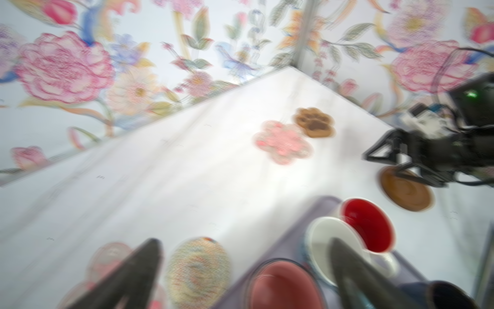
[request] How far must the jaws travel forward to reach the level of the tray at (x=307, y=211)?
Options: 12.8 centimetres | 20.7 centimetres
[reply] 20.7 centimetres
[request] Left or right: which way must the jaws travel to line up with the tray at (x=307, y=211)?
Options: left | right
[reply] right
